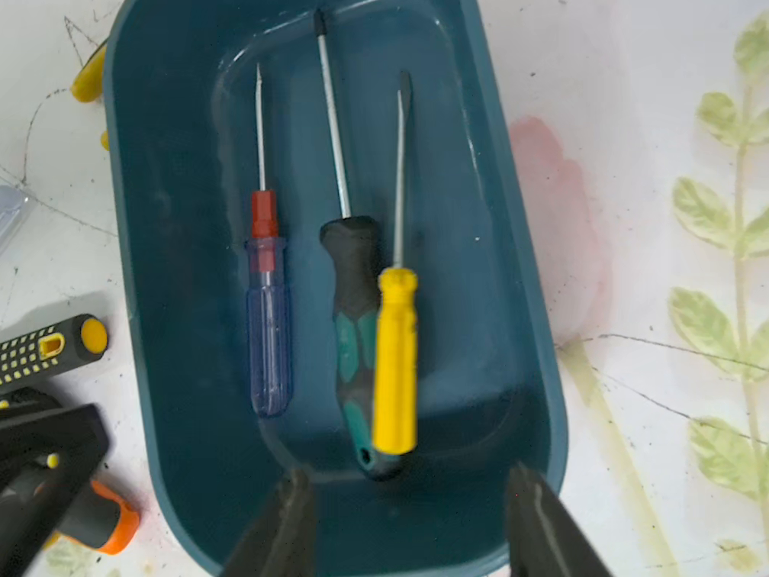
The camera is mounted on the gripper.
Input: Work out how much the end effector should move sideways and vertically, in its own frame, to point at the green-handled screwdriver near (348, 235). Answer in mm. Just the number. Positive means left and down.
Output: [+28, +29]
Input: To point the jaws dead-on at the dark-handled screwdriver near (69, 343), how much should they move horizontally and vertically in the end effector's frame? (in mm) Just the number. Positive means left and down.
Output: [+179, +91]
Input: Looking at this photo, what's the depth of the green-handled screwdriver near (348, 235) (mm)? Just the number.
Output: 241
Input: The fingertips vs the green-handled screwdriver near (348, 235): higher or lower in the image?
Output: lower
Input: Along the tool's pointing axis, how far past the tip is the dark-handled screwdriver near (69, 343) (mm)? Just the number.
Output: 150
